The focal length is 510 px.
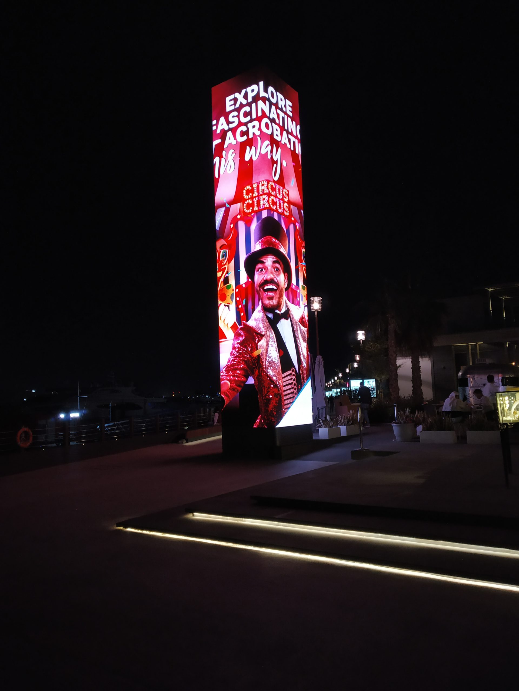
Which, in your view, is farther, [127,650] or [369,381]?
[369,381]

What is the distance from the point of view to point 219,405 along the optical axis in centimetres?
2489

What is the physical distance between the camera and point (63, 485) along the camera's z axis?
10.4 meters

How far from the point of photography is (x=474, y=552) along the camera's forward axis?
4.88m

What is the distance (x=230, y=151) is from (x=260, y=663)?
12.6 m

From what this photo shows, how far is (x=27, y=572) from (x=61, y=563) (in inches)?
13.2

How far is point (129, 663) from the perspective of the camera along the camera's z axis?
10.7 ft

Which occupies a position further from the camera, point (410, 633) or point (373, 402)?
point (373, 402)

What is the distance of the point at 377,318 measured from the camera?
26750 millimetres

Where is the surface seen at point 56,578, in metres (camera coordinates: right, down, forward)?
(-1.96, 2.25, 4.90)

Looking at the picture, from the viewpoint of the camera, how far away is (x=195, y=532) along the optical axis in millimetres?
6109

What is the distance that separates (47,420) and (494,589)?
750 inches

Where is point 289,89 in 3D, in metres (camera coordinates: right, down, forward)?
(0.84, -7.16, 14.20)

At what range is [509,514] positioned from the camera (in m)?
5.27

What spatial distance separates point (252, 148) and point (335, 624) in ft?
38.7

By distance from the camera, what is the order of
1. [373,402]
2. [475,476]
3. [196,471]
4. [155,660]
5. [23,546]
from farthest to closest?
[373,402] > [196,471] > [475,476] > [23,546] > [155,660]

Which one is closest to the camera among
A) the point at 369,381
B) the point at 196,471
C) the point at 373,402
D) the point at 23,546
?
the point at 23,546

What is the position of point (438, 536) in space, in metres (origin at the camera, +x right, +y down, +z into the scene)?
(1.81, 1.93, 5.13)

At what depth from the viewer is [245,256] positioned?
1307 centimetres

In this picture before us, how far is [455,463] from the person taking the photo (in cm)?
884

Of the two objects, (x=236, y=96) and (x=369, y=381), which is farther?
(x=369, y=381)

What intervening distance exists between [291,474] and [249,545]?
15.4 feet

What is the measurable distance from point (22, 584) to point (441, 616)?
12.2ft
